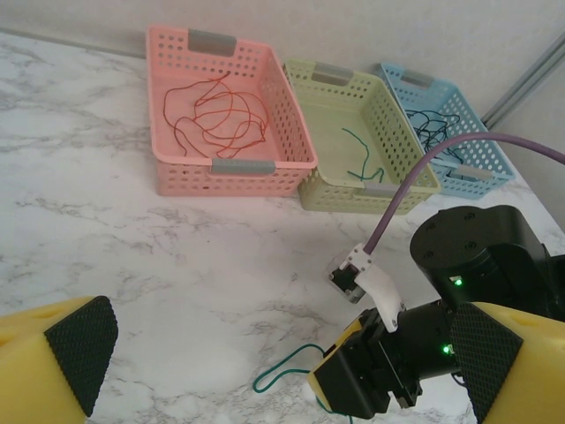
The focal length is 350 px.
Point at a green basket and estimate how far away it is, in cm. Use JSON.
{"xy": [338, 97], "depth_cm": 68.7}
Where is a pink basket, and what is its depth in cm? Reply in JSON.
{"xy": [183, 57], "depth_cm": 57.9}
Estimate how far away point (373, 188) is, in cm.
47.3
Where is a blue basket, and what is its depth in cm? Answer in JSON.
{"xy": [446, 102], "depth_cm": 79.7}
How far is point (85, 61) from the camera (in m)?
0.556
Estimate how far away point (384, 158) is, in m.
0.644
